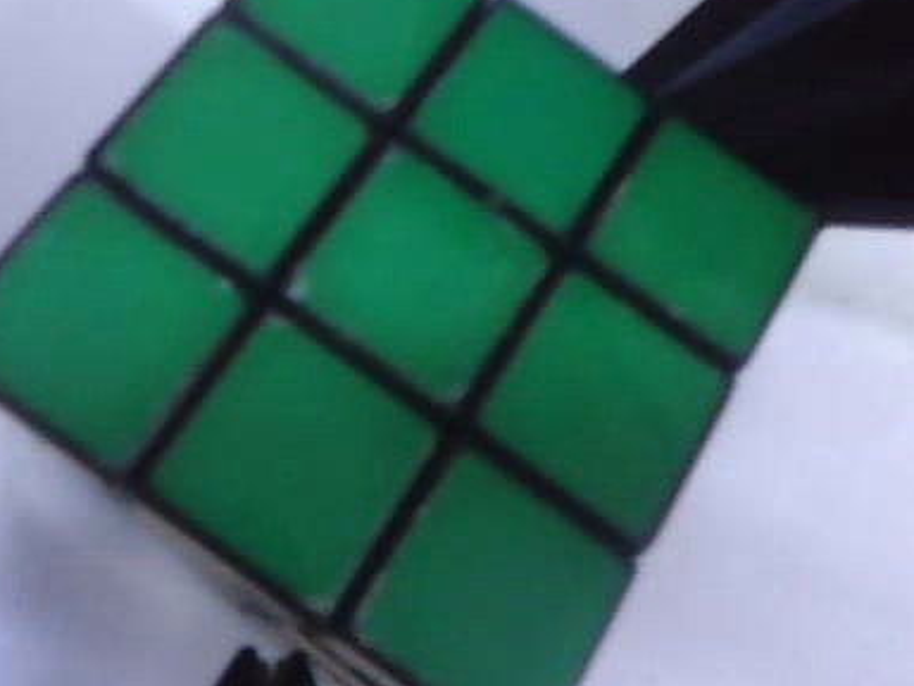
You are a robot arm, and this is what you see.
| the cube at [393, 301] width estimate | 52 mm. |
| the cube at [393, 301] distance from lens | 84 mm. |
